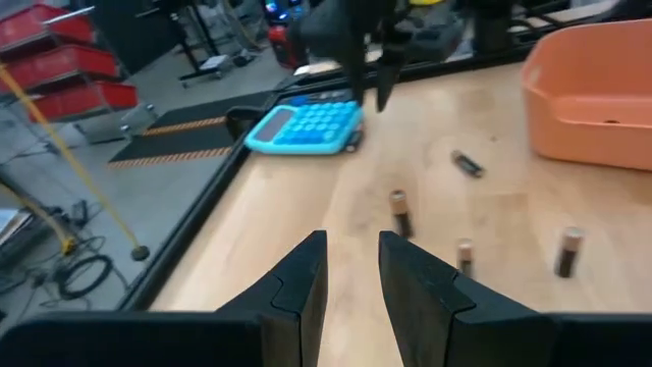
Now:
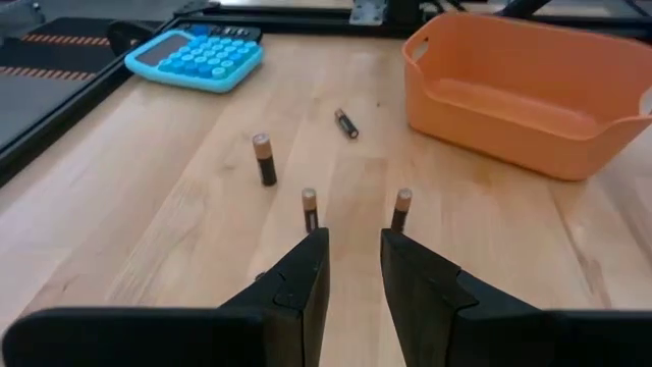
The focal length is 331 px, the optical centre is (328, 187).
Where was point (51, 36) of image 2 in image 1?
[165, 127]
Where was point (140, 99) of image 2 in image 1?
[263, 173]
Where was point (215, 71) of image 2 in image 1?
[326, 135]
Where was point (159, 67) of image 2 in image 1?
[274, 141]
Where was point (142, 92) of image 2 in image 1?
[263, 166]
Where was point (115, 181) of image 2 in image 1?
[263, 251]
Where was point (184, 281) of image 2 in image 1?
[352, 344]
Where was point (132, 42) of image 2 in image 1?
[246, 123]
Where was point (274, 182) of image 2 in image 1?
[413, 236]
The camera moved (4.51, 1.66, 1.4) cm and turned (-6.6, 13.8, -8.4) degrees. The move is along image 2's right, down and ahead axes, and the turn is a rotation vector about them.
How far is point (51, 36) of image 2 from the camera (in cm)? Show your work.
Match in image 1: (165, 127)
Lens distortion: small
With the camera's turn undone = (165, 127) rotated by (6.6, -13.8, 8.4) degrees = (58, 37)
Disparity in x = 58 - 51 = 7 px, too small to triangulate
Depth ≈ 266.6 cm
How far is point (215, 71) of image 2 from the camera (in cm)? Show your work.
Match in image 1: (326, 135)
Lens distortion: small
With the camera's turn undone = (326, 135) rotated by (6.6, -13.8, 8.4) degrees = (255, 87)
Disparity in x = 255 - 215 = 40 px
Pixels from centre = 255 - 328 = -73 px
Depth = (focal length * move right - pixels from centre * move ahead) / disparity = (331 * 4.51 - (-73) * 1.4) / 40 = (1492.81 - (-102.2)) / 40 = 1595.01 / 40 = 39.9 cm
